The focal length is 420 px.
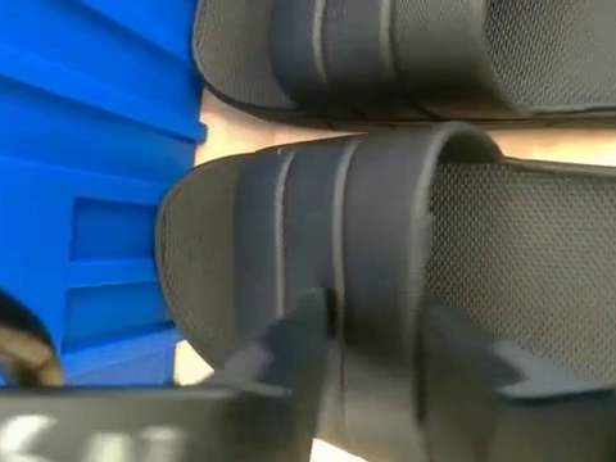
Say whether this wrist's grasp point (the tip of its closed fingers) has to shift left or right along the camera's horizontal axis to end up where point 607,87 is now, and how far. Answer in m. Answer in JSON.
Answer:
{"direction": "right", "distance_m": 0.070}

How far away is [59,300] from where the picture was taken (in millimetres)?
137

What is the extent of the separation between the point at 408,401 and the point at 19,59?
0.454ft

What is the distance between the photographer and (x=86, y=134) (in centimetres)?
14.2

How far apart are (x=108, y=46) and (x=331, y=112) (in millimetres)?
80

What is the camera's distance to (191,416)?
0.114 feet

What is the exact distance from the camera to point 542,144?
0.13 metres

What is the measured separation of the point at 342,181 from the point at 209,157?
107mm

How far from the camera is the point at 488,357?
6.6 cm

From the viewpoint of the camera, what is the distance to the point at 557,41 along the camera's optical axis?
11.9cm

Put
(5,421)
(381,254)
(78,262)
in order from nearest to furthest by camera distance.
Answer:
(5,421) → (381,254) → (78,262)

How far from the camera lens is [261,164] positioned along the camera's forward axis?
5.18 inches

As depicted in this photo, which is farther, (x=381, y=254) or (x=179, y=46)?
(x=179, y=46)

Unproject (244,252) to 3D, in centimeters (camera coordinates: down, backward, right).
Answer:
(0.7, -13.9, -2.1)

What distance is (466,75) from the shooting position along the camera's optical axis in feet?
0.33

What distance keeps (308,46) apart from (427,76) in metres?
0.04

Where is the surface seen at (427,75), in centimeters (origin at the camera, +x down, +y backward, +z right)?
(-4.0, -10.5, 3.1)

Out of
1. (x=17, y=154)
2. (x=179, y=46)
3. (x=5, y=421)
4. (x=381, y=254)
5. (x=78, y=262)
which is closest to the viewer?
(x=5, y=421)

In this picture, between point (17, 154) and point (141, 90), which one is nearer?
point (17, 154)

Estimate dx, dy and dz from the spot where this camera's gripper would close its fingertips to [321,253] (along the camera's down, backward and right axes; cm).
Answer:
(-1.4, -0.1, -1.2)

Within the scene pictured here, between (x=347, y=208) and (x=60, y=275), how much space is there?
97 mm

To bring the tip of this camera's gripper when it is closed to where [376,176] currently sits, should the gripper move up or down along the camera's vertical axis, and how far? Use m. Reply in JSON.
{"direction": "up", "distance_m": 0.033}

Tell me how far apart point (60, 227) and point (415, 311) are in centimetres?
11.3

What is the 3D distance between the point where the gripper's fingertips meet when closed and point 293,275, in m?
0.02

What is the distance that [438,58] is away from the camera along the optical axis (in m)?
0.10

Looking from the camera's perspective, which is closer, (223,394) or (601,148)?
(223,394)

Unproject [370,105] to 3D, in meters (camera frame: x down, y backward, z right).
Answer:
(-0.039, -0.128, 0.019)
